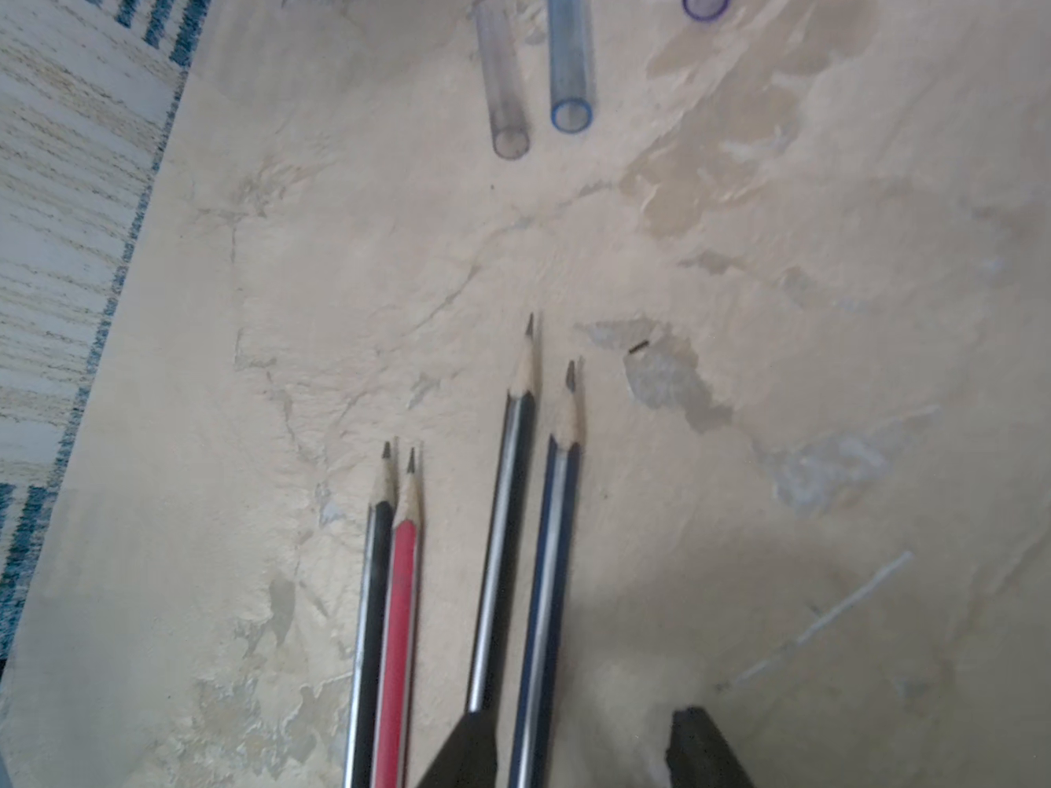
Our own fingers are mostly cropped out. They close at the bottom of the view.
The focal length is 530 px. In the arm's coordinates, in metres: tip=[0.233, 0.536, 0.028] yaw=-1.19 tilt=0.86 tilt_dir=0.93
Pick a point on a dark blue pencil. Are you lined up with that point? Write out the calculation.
Dark blue pencil: at (546, 591)
Spot straight below the gripper: (621, 733)
Gap right in the picture ≈ -0.016 m
Gap up in the picture ≈ 0.025 m
Picture right, in the arm's axes = (cos(yaw), sin(yaw)) = (cos(-1.19), sin(-1.19)) = (0.372, -0.928)
Picture up, in the arm's axes = (-sin(yaw), cos(yaw)) = (0.928, 0.372)
Move = gap right · picture right + gap up · picture up = -0.016 · (0.372, -0.928) + 0.025 · (0.928, 0.372) = (0.017, 0.024) m
Target = tip + move = (0.233, 0.536) + (0.017, 0.024) = (0.250, 0.560) m
Distance to move = √(0.017² + 0.024²) = 0.029 m
Lined up (within 0.02 m)? 0.029 ≥ 0.02, so no
